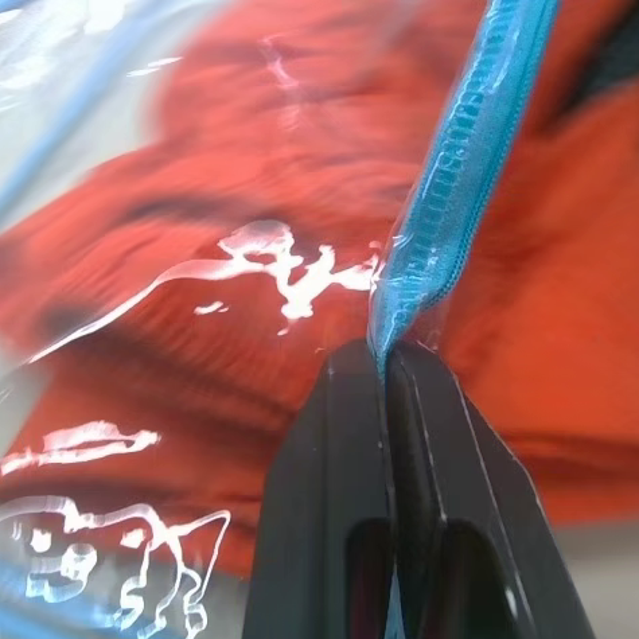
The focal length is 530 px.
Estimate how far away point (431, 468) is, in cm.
6.2
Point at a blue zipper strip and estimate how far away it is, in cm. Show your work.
Location: (458, 187)
Edges: (424, 169), (492, 196)
Size in pixels = sqrt((492 - 424)**2 + (196 - 169)**2) = 73 px
Physical size ~ 1.3 cm
Depth = focal length * physical size / size in pixels = 530 * 1.3 / 73 = 9.4 cm
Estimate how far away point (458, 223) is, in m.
0.09
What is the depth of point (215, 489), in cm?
9.7
